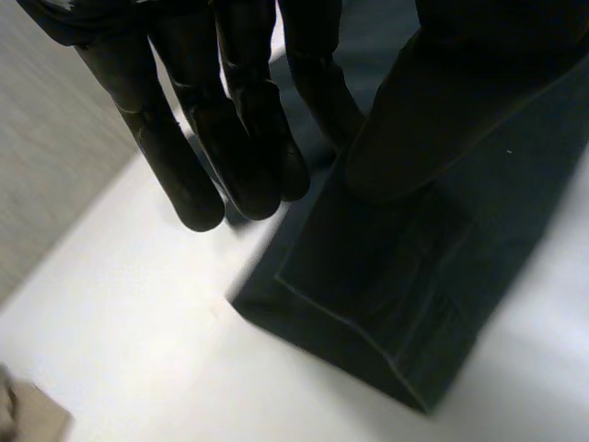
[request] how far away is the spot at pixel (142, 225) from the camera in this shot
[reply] 481 mm
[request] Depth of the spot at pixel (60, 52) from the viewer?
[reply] 608 mm
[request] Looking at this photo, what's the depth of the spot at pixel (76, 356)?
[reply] 370 mm
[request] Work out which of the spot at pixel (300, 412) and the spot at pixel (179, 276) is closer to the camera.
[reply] the spot at pixel (300, 412)
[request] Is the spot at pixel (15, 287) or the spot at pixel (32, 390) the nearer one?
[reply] the spot at pixel (32, 390)
